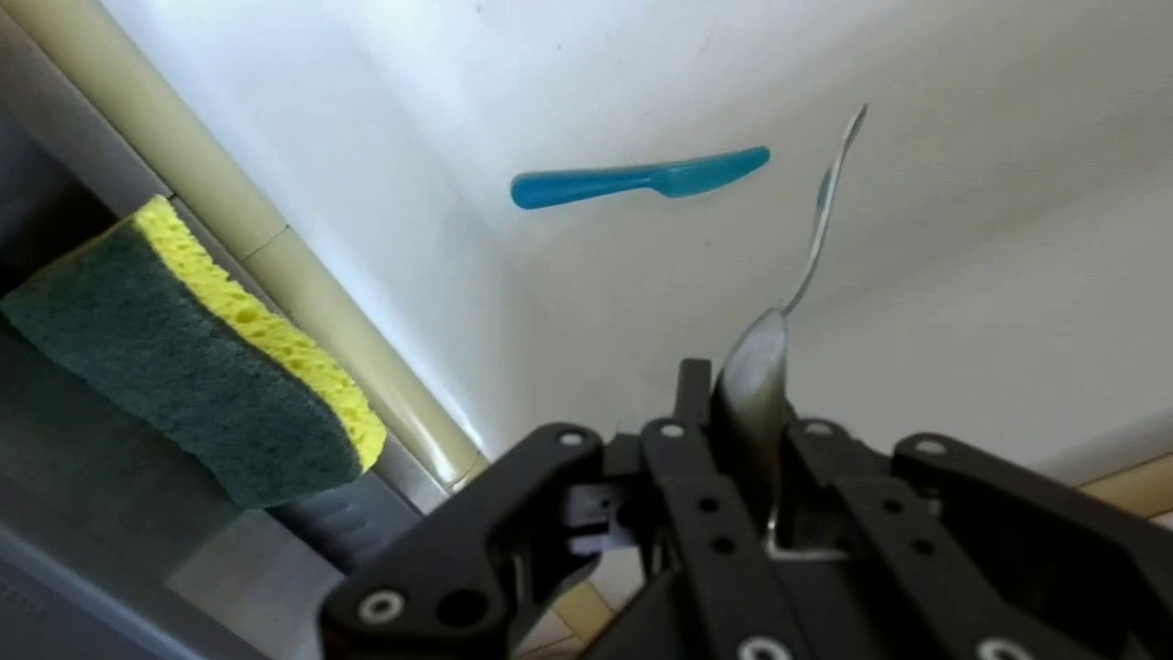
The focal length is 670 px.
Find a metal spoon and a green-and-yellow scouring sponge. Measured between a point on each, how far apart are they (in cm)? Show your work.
Metal spoon: at (763, 352), depth ~ 13.9 cm
Green-and-yellow scouring sponge: at (184, 367), depth ~ 23.2 cm
Offset across the image ~ 17.6 cm
Depth offset = 23.2 - 13.9 = 9.3 cm
Straight-line distance = sqrt(offset across the image**2 + depth offset**2) = sqrt(17.6**2 + 9.3**2) = 19.9 cm
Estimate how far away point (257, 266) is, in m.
0.297
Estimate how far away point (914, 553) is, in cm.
8.7
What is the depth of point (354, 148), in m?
0.351
